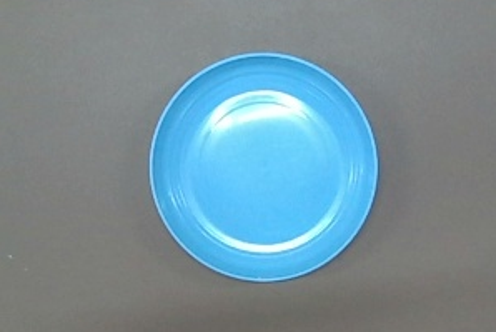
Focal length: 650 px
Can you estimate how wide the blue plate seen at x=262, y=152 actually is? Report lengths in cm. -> About 19.6 cm.
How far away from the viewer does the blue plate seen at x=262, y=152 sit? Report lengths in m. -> The depth is 0.575 m.
